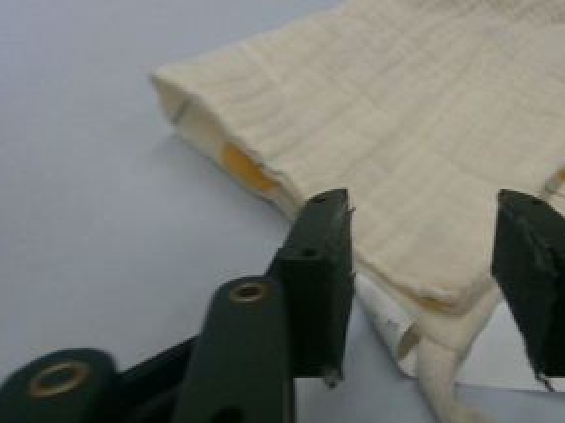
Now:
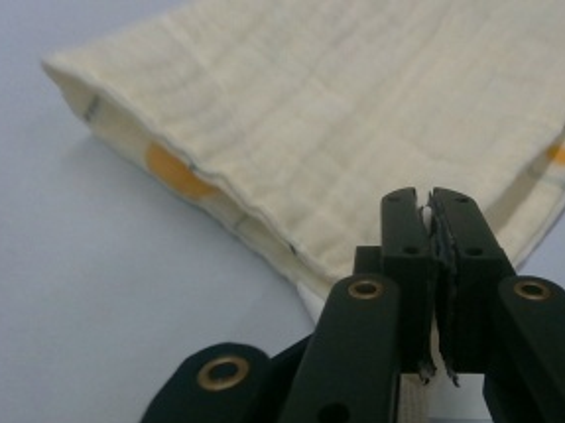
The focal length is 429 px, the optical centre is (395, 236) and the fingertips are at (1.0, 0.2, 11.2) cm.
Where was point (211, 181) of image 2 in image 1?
[274, 177]
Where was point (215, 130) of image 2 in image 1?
[280, 134]
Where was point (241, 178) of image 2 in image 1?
[299, 175]
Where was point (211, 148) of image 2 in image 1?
[276, 149]
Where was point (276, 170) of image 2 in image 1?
[328, 169]
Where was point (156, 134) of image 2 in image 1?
[234, 136]
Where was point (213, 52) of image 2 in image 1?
[282, 71]
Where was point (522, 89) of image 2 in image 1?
[542, 120]
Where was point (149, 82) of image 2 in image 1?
[231, 93]
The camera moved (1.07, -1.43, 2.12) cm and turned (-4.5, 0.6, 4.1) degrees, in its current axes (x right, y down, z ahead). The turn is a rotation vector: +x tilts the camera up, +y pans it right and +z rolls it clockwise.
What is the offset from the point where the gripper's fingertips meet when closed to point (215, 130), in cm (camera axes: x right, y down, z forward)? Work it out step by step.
In image 1: (280, 134)
Lens distortion: small
Without the rotation = (280, 134) rotated by (4.5, -0.6, -4.1) degrees = (264, 106)
Parallax in x = 264 - 215 = 49 px
Pixels from centre = 264 - 395 = -131 px
Depth = (focal length * move right - pixels from centre * move ahead) / parallax = (429 * 1.07 - (-131) * 2.12) / 49 = (459.03 - (-277.72)) / 49 = 736.75 / 49 = 15.0 cm
Right of the camera = (x - centre x) * depth / focal length = (215 - 395) * 15.0 / 429 = -6.3 cm
Down from the camera = (y - centre y) * depth / focal length = (130 - 236) * 15.0 / 429 = -3.7 cm
Offset = (right, down, depth) - fingertips = (-6.3, -3.7, 15.0) - (1.0, 0.2, 11.2) = (-7.3, -3.9, 3.8) cm
Would closing now pinch that exact spot? no
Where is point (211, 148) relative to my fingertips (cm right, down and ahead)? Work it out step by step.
In image 1: (276, 149)
Lens distortion: small
Without the rotation = (276, 149) rotated by (4.5, -0.6, -4.1) degrees = (262, 122)
Parallax in x = 262 - 211 = 51 px
Pixels from centre = 262 - 395 = -133 px
Depth = (focal length * move right - pixels from centre * move ahead) / parallax = (429 * 1.07 - (-133) * 2.12) / 51 = (459.03 - (-281.96)) / 51 = 740.99 / 51 = 14.5 cm
Right of the camera = (x - centre x) * depth / focal length = (211 - 395) * 14.5 / 429 = -6.2 cm
Down from the camera = (y - centre y) * depth / focal length = (148 - 236) * 14.5 / 429 = -3.0 cm
Offset = (right, down, depth) - fingertips = (-6.2, -3.0, 14.5) - (1.0, 0.2, 11.2) = (-7.2, -3.2, 3.3) cm
Would closing now pinch that exact spot? no
